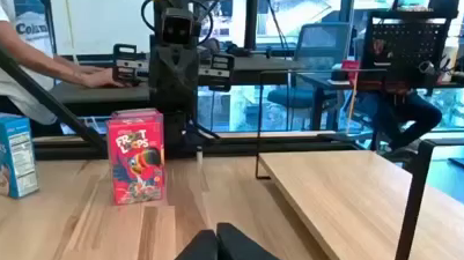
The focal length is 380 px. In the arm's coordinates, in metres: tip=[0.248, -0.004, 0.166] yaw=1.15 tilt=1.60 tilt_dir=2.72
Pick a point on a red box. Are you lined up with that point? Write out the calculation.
Red box: pixel (133, 126)
Going straight down, the gripper lands: below the picture
Error right in the picture ≈ -0.075 m
Error up in the picture ≈ 0.440 m
Picture right, in the arm's axes = (cos(yaw), sin(yaw)) = (cos(1.15), sin(1.15)) = (0.408, 0.913)
Picture up, in the arm's axes = (-sin(yaw), cos(yaw)) = (-0.913, 0.408)
Move = error right · picture right + error up · picture up = -0.075 · (0.408, 0.913) + 0.440 · (-0.913, 0.408) = (-0.432, 0.111) m
New position = tip + move = (0.248, -0.004) + (-0.432, 0.111) = (-0.184, 0.107) m
Length of the move = √((-0.432)² + 0.111²) = 0.446 m
Lined up (within 0.02 m)? 0.446 ≥ 0.02, so no
